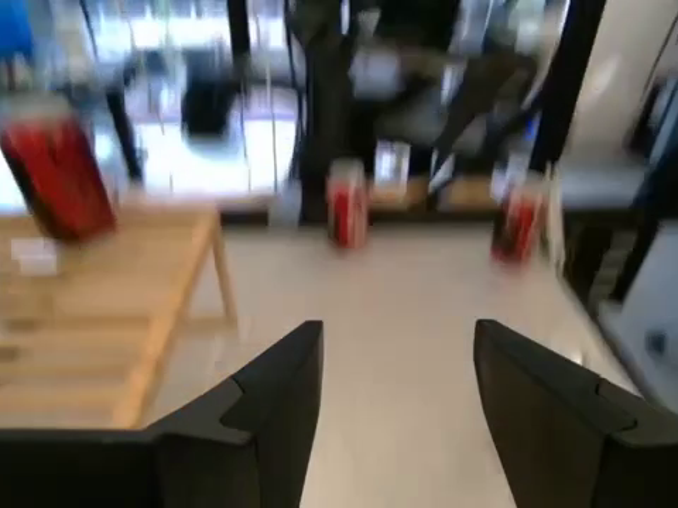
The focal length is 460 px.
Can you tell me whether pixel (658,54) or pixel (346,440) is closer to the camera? pixel (346,440)
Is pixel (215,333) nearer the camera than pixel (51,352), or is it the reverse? pixel (51,352)
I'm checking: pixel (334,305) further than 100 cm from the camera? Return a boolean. false
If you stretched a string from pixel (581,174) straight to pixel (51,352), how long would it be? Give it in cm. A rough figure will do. 325 cm
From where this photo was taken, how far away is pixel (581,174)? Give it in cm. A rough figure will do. 296 cm
